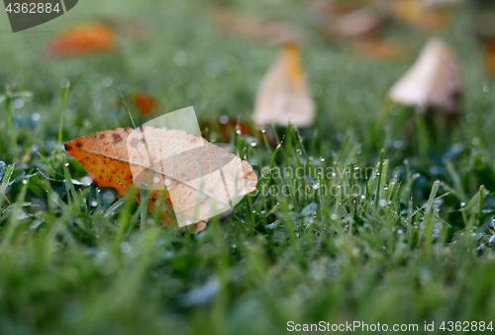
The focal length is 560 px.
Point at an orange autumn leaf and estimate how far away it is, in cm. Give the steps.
Pixel: (164, 172)
Opposite edges: (65, 146), (253, 190)
Size in pixels = sqrt((253 - 65)^2 + (190 - 146)^2) = 193 px
Actual size ≈ 6.1 cm
Distance = focal length * actual size / size in pixels = 560 * 6.1 / 193 = 17.7 cm
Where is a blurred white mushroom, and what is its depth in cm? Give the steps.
Pixel: (285, 93)
Opposite edges: (281, 125), (290, 44)
Size in pixels = sqrt((290 - 281)^2 + (125 - 44)^2) = 81 px
Actual size ≈ 3.7 cm
Distance = focal length * actual size / size in pixels = 560 * 3.7 / 81 = 25.6 cm
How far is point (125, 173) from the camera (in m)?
0.18
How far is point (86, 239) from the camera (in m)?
0.16
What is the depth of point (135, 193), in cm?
17.9
